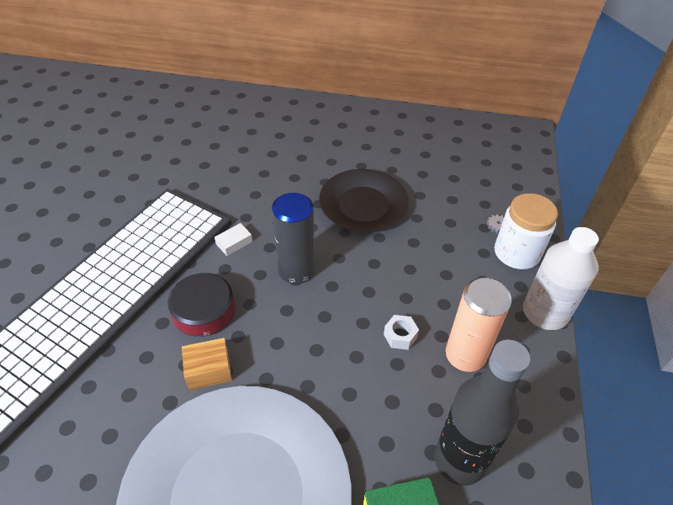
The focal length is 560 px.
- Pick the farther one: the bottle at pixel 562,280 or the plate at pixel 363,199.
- That would be the plate.
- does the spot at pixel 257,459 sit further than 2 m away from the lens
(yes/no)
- no
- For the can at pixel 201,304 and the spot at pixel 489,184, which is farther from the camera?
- The spot at pixel 489,184, by depth.
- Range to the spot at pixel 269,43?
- The depth is 1.050 m.
